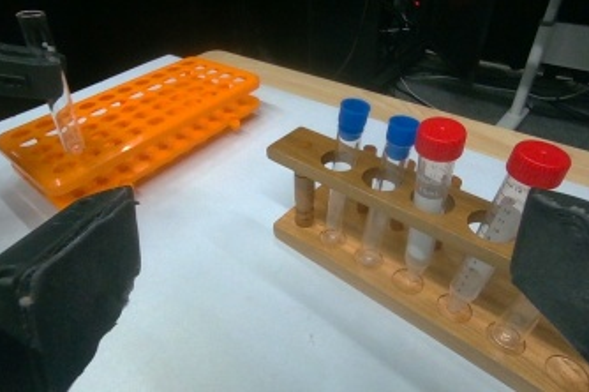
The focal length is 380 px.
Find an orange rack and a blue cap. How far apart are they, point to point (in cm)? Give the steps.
Orange rack: pixel (149, 119), depth: about 36.5 cm
Blue cap: pixel (355, 106), depth: about 20.8 cm
Difference in the image plane: about 16.9 cm
Depth difference = 36.5 - 20.8 = 15.7 cm
Straight-line distance = sqrt(difference in the image plane^2 + depth difference^2) = sqrt(16.9^2 + 15.7^2) = 23.1 cm
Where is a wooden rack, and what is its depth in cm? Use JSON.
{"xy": [549, 368], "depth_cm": 19.9}
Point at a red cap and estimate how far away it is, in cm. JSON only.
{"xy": [538, 163], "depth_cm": 14.9}
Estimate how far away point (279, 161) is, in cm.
24.7
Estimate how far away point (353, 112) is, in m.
0.207
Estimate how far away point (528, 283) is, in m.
0.084
